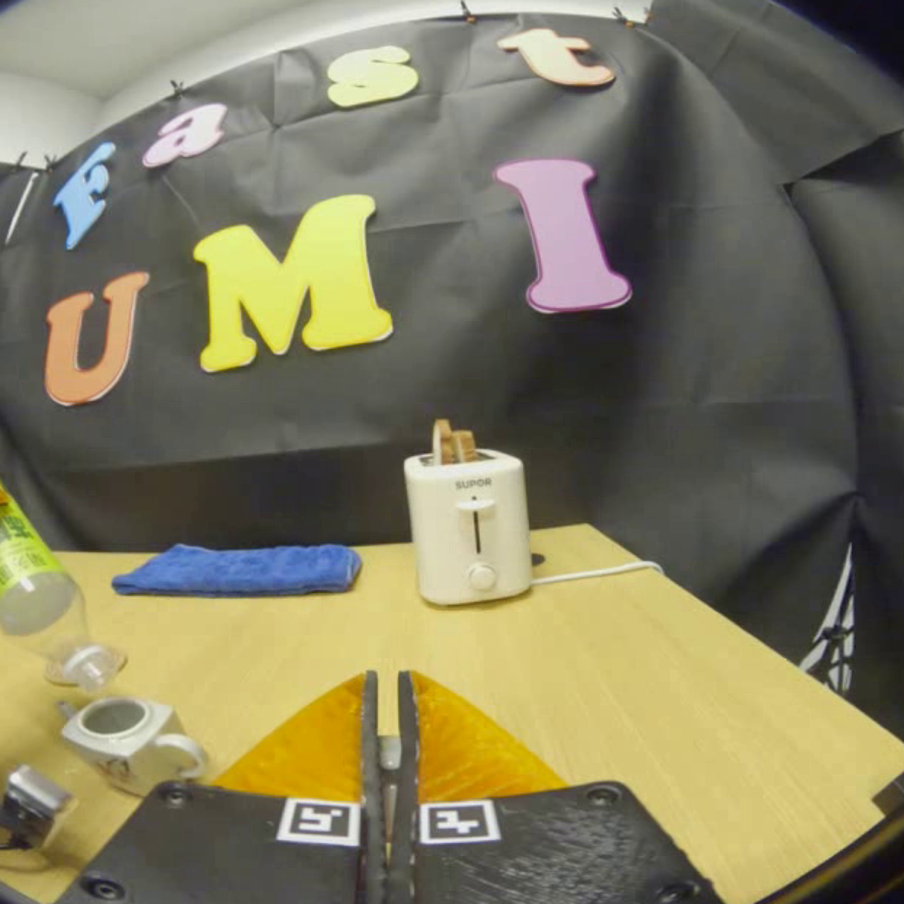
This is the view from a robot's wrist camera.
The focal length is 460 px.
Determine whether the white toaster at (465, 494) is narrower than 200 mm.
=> yes
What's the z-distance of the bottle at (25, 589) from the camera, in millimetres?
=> It's about 177 mm away.
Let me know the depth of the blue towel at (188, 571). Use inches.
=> About 23.5 in.
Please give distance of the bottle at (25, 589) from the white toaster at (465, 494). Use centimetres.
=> ~38.3 cm
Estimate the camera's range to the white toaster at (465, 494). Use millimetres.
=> The depth is 452 mm.
